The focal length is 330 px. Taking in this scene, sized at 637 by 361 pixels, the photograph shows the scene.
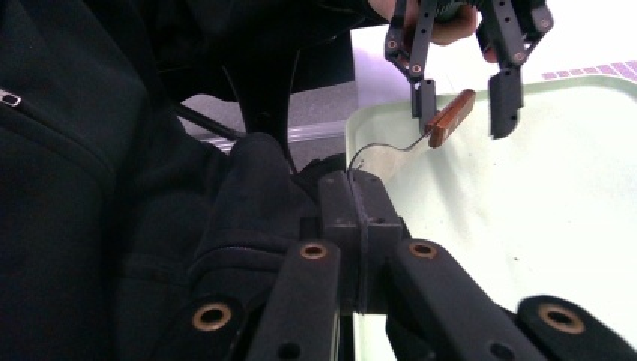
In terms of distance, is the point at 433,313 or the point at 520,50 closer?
the point at 433,313

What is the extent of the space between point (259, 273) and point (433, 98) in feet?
0.508

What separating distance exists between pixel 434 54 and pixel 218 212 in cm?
33.5

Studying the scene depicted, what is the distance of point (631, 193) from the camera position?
231 mm

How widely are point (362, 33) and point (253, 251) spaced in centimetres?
40.3

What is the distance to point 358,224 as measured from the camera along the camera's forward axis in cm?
8.4

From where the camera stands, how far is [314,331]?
5.1 cm

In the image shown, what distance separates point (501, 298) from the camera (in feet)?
0.661

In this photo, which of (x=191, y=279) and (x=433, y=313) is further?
(x=191, y=279)

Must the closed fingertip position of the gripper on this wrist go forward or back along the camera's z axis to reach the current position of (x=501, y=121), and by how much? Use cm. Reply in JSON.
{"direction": "forward", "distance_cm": 8.3}

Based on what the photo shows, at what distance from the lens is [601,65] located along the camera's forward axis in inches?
13.31

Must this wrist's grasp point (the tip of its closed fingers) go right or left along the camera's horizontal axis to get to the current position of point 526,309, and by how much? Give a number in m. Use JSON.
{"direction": "right", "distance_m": 0.029}

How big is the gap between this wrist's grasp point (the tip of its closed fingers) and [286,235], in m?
0.138

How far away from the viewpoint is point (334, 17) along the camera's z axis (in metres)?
0.369

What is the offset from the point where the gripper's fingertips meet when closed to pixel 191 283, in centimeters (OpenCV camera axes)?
(-9.3, 6.2, 10.4)

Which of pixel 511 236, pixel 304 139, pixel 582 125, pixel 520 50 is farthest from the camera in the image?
pixel 304 139

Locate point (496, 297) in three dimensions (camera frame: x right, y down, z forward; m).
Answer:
(0.112, 0.073, 0.203)

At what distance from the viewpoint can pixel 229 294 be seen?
7.74 inches

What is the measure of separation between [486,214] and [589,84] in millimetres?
193

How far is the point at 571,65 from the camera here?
1.145ft

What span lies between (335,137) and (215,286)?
54.57 inches

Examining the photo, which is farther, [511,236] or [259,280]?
[511,236]

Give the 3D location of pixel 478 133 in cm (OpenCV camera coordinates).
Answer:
(15.0, -4.4, 30.4)

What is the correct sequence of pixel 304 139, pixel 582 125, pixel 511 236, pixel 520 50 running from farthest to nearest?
pixel 304 139, pixel 582 125, pixel 511 236, pixel 520 50

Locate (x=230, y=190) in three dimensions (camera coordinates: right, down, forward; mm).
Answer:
(-73, 9, 274)

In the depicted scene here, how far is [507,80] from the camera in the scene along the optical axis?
19.4 centimetres

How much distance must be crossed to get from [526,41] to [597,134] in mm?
137
